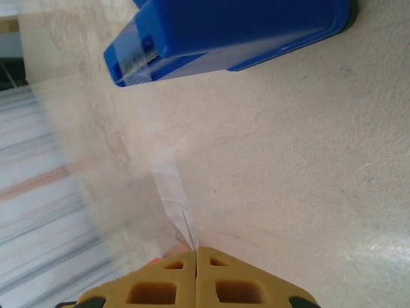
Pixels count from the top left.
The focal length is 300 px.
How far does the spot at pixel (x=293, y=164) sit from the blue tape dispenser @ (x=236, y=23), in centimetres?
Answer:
8.5
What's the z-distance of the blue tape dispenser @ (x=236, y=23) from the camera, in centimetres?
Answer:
7.4
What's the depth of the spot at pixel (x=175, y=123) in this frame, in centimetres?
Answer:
22.1
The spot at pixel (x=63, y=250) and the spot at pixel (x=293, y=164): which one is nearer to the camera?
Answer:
spot at pixel (x=293, y=164)
